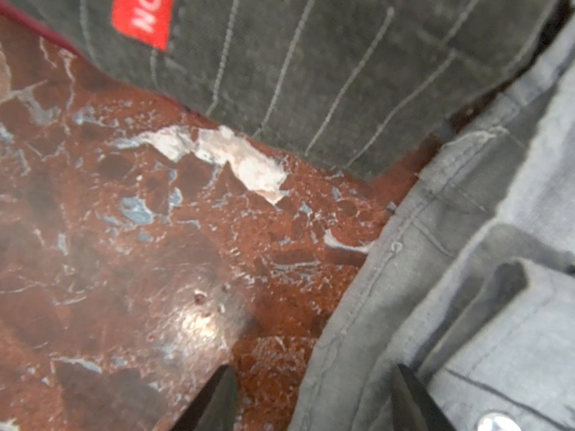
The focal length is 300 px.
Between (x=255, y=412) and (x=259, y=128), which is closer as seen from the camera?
(x=259, y=128)

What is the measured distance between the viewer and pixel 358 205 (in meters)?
0.094

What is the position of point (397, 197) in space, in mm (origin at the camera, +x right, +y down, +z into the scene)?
(36, -5, 93)

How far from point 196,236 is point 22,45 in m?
0.078

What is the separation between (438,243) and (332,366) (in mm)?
50

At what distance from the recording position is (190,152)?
0.099 meters

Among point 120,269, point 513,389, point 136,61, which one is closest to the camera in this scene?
point 136,61

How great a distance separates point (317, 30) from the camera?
0.160 ft

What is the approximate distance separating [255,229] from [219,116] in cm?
3.7

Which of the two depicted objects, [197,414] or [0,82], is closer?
[197,414]

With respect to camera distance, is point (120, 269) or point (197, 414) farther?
point (120, 269)

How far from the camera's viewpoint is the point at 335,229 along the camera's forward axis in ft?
0.313

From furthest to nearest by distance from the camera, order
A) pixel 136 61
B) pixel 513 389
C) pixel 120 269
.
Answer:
pixel 120 269 → pixel 513 389 → pixel 136 61

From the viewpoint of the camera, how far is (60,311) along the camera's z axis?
4.13 inches

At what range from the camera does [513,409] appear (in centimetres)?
8.3

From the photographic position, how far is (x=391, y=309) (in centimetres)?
9.2

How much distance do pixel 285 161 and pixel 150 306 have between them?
0.062 metres

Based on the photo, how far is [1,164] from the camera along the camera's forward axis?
105 mm

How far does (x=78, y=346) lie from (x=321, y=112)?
0.105 m

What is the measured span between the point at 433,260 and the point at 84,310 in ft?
0.371

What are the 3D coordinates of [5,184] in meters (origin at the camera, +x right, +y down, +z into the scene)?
(-0.090, -0.009, 0.105)

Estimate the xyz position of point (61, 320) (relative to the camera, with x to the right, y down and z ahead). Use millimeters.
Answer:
(-73, 32, 105)

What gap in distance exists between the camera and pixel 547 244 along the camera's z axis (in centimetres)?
8.0
